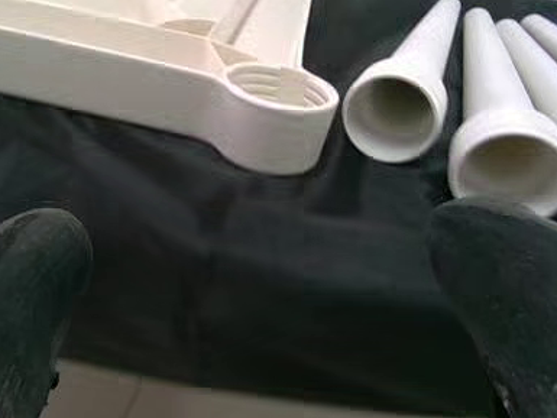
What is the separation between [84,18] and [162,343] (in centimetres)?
17.5

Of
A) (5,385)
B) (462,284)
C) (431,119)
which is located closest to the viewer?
(5,385)

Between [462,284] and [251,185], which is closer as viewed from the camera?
[462,284]

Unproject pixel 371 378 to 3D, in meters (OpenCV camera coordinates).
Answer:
(0.034, 0.063, 0.227)

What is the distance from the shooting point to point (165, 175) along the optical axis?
248mm

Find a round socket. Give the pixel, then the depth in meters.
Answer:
(277, 90), 0.273 meters

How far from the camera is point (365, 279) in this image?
221mm

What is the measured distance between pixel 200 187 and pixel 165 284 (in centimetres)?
5.1

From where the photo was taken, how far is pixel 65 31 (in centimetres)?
27.3

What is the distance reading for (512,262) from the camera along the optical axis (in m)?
0.083

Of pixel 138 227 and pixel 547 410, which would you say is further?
pixel 138 227

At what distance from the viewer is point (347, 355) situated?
22.1cm

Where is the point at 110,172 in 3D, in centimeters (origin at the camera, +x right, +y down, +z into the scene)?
(-7.1, -1.6, 24.1)

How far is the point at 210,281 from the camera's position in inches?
8.25

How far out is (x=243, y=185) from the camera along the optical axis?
0.248 m

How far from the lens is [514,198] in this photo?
266 mm

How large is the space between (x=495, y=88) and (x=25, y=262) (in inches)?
11.44
